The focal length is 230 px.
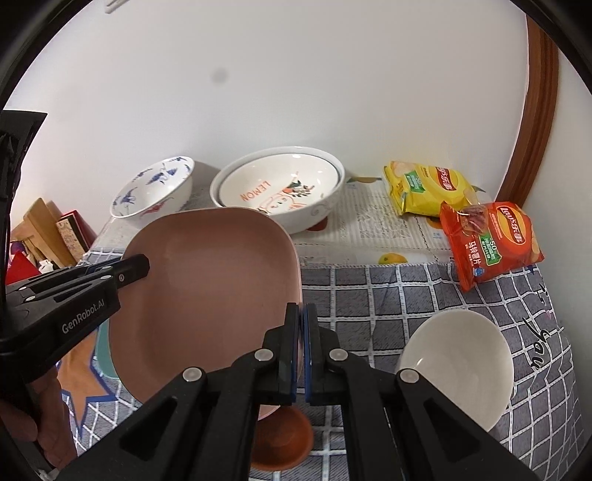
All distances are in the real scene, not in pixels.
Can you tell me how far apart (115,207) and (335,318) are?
1.348ft

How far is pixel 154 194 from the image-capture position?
396mm

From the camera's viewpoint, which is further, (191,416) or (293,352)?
(293,352)

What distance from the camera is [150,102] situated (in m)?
0.294

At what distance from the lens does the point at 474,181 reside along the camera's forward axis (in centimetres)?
39.8

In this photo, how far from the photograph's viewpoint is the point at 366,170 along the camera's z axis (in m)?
0.410

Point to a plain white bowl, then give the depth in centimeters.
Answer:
(459,363), 16.3 centimeters

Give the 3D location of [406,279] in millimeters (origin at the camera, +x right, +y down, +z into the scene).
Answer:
(126, 33, 249)

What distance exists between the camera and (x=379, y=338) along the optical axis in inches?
8.45

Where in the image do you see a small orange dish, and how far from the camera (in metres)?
(285,440), 0.149 metres

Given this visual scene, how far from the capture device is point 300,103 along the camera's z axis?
32.5 centimetres

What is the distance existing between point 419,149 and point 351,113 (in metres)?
0.152

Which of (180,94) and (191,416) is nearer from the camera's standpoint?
(191,416)

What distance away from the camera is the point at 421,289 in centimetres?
24.3

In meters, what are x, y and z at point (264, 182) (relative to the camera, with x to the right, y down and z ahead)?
(-0.065, -0.123, 0.387)

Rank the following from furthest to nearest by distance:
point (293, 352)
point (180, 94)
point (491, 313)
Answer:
point (180, 94) → point (491, 313) → point (293, 352)

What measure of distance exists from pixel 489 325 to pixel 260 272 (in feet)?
0.700

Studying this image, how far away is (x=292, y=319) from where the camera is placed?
10.0 cm

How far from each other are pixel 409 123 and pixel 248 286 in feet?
1.275
